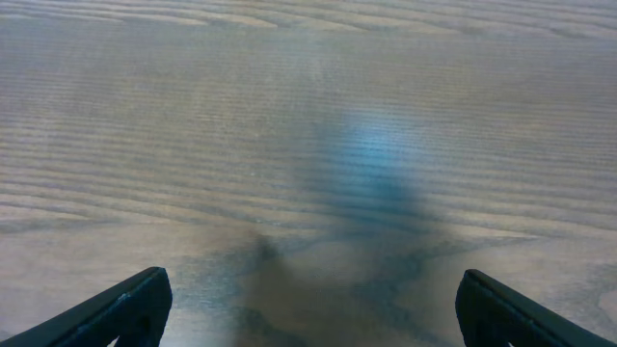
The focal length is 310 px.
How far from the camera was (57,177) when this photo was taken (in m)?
0.203

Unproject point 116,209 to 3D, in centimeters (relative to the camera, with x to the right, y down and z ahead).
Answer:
(-12.1, 2.2, 19.3)

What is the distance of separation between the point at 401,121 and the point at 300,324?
0.149 meters

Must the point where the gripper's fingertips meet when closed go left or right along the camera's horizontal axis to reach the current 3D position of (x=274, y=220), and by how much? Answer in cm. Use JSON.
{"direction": "left", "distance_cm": 2.1}

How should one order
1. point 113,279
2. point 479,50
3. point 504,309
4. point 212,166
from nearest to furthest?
point 504,309
point 113,279
point 212,166
point 479,50

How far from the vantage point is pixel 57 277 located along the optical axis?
0.174m

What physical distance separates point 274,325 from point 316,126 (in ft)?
0.424

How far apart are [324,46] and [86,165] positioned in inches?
7.76

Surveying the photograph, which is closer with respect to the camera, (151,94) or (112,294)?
(112,294)

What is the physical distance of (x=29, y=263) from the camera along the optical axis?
17.8 centimetres

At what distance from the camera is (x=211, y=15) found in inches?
10.94

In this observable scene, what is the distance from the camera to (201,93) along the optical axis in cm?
23.6

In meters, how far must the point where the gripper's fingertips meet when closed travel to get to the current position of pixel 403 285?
0.097

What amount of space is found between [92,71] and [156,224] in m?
0.149

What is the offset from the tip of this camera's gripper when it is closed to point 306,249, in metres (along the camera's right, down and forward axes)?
(-0.002, 0.010, 0.087)

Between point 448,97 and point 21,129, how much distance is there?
31.1cm

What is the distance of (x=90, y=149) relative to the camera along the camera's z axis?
8.38 inches

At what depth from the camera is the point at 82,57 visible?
0.254 m

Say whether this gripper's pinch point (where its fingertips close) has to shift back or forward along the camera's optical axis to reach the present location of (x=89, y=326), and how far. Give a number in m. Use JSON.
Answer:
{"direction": "back", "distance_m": 0.032}

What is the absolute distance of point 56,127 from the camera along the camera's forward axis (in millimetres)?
222

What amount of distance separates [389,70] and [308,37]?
76mm

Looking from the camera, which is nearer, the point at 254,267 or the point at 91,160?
the point at 254,267

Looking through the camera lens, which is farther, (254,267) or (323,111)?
(323,111)

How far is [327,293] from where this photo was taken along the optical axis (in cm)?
17.1

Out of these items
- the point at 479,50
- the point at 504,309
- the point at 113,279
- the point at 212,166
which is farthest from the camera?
the point at 479,50

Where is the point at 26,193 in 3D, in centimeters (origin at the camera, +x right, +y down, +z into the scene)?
(-18.2, 1.2, 19.8)

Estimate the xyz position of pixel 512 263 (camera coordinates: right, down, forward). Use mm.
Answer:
(116, 51, 178)
